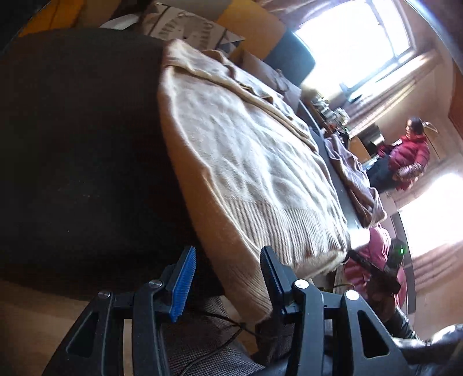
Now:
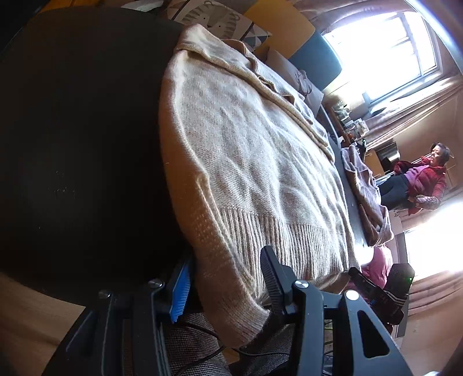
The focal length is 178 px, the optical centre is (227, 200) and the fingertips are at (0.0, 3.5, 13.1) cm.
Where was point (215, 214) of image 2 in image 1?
[222, 202]
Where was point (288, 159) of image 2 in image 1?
[274, 154]
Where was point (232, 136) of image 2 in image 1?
[224, 139]
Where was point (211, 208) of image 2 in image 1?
[218, 198]
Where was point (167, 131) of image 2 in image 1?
[172, 139]
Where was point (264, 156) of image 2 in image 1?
[254, 153]
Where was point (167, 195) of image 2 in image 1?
[177, 193]
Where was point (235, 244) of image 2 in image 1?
[239, 227]
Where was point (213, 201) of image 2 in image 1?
[218, 191]
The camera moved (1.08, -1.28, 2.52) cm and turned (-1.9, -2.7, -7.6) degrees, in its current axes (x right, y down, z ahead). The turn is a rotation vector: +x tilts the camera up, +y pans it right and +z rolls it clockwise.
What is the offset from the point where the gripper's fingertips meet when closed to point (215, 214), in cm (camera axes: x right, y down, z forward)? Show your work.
In image 1: (222, 202)
Lens distortion: small
With the camera's turn undone = (222, 202) rotated by (1.9, 2.7, 7.6) degrees = (231, 196)
Parallax in y = 196 − 214 = -18 px
Pixels from centre = 196 − 200 = -4 px
Depth = (focal length × move down − pixels from centre × move ahead) ÷ parallax = (178 × (-1.28) − (-4) × 2.52) ÷ (-18) = (-227.84 − (-10.08)) ÷ (-18) = -217.76 ÷ (-18) = 12.1 cm
Right of the camera = (x − centre x) × depth ÷ focal length = (215 − 227) × 12.1 ÷ 178 = -0.8 cm
Down from the camera = (y − centre y) × depth ÷ focal length = (214 − 200) × 12.1 ÷ 178 = 1.0 cm
From the fingertips = (right, down, depth) − fingertips = (-0.8, 1.0, 12.1) − (0.0, 3.5, 13.1) = (-0.8, -2.5, -1.0) cm
Between the fingers? no
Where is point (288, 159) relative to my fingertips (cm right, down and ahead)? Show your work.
In image 1: (274, 154)
Lens distortion: small
With the camera's turn undone = (274, 154) rotated by (1.9, 2.7, 7.6) degrees = (290, 154)
Parallax in y = 154 − 159 = -5 px, too small to triangulate
Depth ≈ 24.1 cm
Right of the camera ≈ 8.7 cm
Down from the camera ≈ -6.0 cm
From the fingertips = (right, down, depth) − fingertips = (8.7, -6.0, 24.1) − (0.0, 3.5, 13.1) = (8.7, -9.5, 11.0) cm
Between the fingers? no
